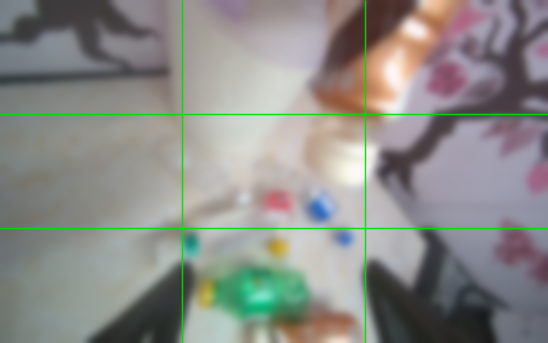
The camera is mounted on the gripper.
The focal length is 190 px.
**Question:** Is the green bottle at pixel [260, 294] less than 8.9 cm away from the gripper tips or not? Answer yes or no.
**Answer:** no

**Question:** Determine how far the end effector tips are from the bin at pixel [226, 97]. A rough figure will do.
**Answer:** 24 cm

